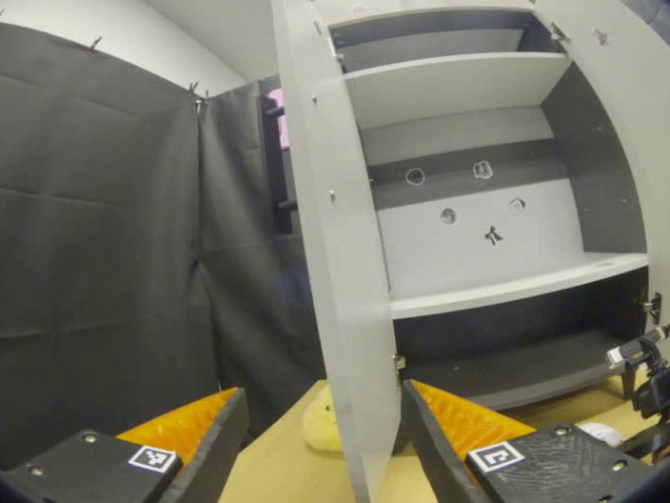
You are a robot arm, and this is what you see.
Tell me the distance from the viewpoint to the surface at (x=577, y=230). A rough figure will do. Estimated at 0.58 m.
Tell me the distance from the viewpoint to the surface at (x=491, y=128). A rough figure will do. Estimated at 0.66 m.
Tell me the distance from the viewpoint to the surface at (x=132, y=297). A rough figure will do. Estimated at 0.86 m.
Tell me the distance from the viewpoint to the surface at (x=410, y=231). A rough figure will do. Estimated at 0.74 m.
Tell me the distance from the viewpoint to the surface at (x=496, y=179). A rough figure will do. Estimated at 0.66 m.
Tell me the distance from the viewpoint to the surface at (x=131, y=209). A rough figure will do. Estimated at 0.90 m.
